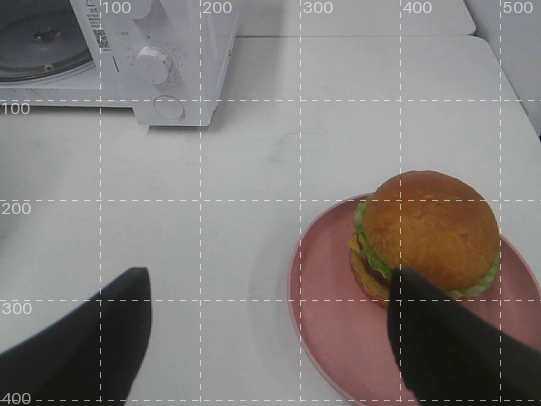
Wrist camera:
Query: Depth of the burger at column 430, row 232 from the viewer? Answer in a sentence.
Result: From where the picture was taken, the burger at column 430, row 232 is about 30.6 cm away.
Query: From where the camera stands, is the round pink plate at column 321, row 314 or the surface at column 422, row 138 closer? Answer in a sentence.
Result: Between the round pink plate at column 321, row 314 and the surface at column 422, row 138, the one closer to the camera is the round pink plate at column 321, row 314.
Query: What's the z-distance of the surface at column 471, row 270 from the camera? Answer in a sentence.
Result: Seen from the camera, the surface at column 471, row 270 lies at a depth of 30.7 cm.
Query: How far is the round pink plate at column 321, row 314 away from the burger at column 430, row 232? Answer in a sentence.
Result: The round pink plate at column 321, row 314 and the burger at column 430, row 232 sit about 12.4 cm from each other.
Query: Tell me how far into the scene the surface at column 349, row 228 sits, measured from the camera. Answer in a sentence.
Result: The distance from the camera to the surface at column 349, row 228 is 42.3 cm.
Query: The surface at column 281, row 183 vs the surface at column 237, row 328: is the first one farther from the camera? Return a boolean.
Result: true
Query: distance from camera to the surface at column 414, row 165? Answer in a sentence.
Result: The estimated depth of the surface at column 414, row 165 from the camera is 49.4 cm.
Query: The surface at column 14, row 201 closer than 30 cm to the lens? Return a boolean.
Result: false
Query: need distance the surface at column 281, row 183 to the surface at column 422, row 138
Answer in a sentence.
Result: The surface at column 281, row 183 and the surface at column 422, row 138 sit about 19.0 cm from each other.
